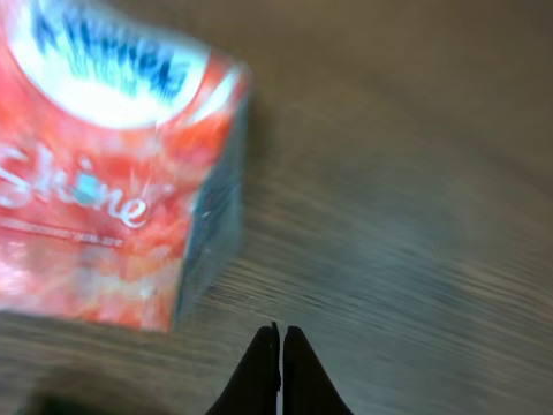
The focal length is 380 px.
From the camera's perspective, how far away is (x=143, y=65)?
7.8 cm

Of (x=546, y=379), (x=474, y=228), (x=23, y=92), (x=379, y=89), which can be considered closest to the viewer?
(x=23, y=92)

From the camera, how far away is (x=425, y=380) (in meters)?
0.16

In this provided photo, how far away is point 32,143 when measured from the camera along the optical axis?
77 millimetres

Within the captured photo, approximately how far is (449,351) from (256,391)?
5.18 inches

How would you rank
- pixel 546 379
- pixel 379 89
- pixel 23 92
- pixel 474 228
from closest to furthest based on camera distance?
pixel 23 92, pixel 379 89, pixel 474 228, pixel 546 379

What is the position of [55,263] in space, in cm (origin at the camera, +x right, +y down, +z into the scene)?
(-4.8, 1.2, 8.2)

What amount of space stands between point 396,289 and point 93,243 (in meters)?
0.11

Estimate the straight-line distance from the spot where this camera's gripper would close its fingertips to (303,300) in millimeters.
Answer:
42

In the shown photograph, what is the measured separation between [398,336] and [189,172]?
11.2 cm

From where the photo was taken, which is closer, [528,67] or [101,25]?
[101,25]

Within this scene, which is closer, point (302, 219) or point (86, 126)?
point (86, 126)

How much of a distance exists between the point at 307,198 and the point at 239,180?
2.5cm

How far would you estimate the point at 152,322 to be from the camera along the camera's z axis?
0.09 metres

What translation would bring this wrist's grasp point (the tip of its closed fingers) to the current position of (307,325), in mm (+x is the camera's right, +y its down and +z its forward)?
(10, 9, 44)

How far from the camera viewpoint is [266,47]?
0.12 meters

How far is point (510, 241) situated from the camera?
160 millimetres

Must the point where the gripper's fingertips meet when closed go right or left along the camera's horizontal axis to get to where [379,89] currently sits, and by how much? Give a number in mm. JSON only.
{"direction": "right", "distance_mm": 35}

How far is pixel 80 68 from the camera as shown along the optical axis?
0.07 m

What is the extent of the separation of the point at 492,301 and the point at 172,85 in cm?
16.0

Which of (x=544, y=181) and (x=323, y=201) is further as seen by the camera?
(x=544, y=181)

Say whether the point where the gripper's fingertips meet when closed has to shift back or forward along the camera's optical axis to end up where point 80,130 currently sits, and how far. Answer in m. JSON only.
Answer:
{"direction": "back", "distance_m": 0.017}

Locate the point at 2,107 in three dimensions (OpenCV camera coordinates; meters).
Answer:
(-0.054, -0.020, 0.074)

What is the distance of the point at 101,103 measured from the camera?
0.254 ft

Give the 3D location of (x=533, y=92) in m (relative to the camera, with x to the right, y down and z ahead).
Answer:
(0.104, -0.046, 0.147)

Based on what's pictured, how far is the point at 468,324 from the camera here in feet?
0.53
